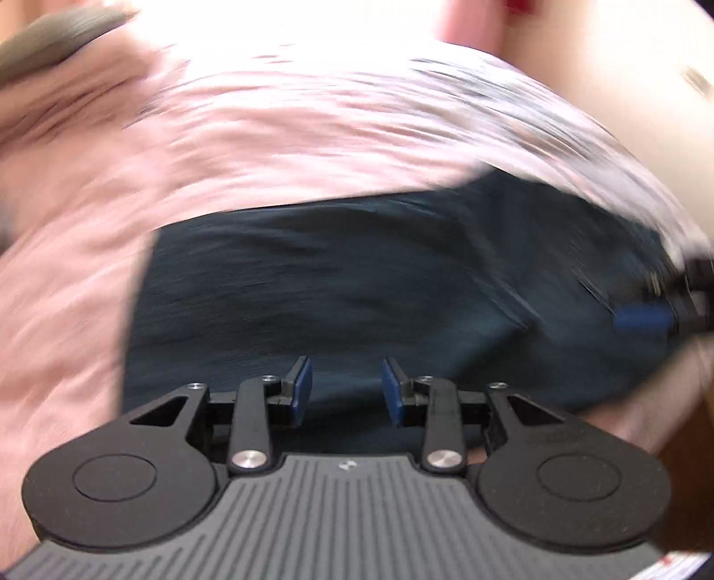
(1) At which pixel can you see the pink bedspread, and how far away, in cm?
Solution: (x=222, y=147), 39.2 centimeters
